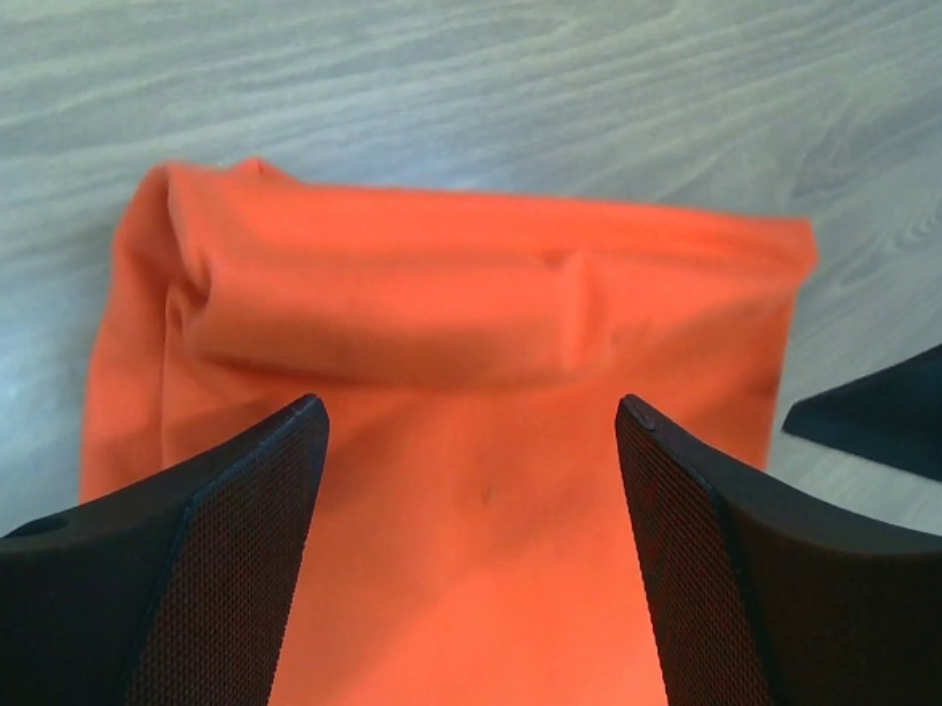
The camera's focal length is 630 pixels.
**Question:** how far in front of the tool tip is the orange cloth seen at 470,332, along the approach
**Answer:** About 3.0 centimetres, forward only.

